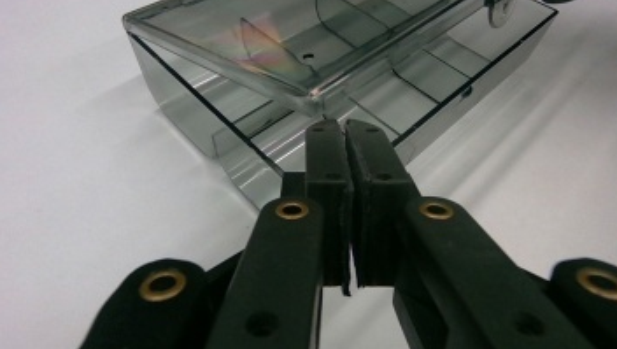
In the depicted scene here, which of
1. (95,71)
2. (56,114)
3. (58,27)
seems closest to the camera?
(56,114)

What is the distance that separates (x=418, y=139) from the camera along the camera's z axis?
0.160 m

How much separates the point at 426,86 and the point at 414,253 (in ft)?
0.560

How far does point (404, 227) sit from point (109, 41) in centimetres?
23.1

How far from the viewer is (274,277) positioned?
0.060 m

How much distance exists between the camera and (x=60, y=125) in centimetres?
19.3

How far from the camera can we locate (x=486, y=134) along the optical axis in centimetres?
20.5

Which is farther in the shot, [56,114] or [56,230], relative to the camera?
[56,114]

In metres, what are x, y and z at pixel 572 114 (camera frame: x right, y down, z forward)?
(0.153, -0.035, 0.217)

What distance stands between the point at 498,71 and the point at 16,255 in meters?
0.232

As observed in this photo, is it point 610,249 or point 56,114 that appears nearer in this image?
point 610,249

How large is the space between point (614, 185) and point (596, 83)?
0.083 metres

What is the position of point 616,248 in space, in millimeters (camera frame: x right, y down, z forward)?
(138, 33, 168)

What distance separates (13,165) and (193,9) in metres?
0.112

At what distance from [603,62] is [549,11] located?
86mm

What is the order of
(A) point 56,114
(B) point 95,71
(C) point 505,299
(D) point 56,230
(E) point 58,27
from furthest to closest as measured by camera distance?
(E) point 58,27, (B) point 95,71, (A) point 56,114, (D) point 56,230, (C) point 505,299

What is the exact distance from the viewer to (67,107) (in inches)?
7.89

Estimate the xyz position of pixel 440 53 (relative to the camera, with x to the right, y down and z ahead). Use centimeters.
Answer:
(8.5, -7.8, 24.2)

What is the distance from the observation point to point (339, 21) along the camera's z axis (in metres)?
0.238

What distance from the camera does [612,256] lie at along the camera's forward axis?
0.165 m

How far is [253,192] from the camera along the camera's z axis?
0.161 meters

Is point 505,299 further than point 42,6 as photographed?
No

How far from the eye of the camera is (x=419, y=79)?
225 mm
